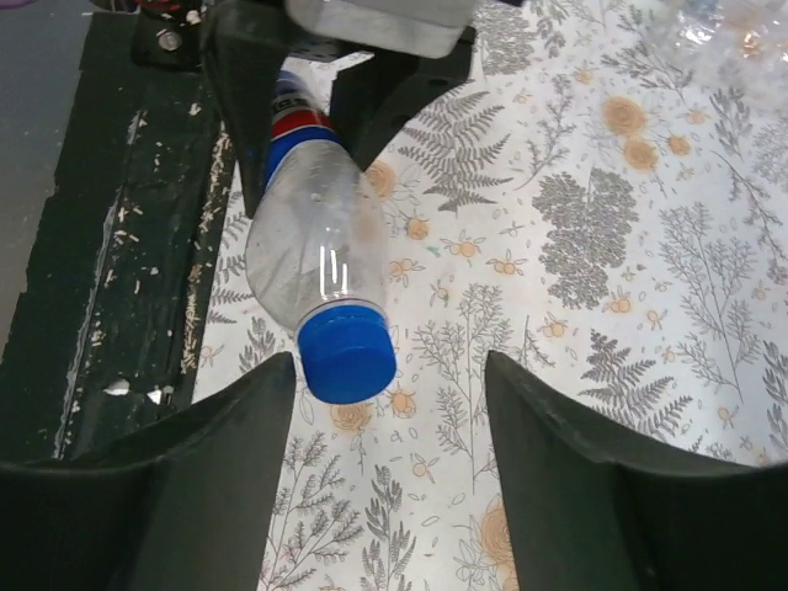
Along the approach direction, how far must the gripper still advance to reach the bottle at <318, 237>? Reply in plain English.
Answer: 41 mm forward.
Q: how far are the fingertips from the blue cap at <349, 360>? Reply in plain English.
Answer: 13 mm away.
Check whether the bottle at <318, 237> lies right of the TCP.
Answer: no
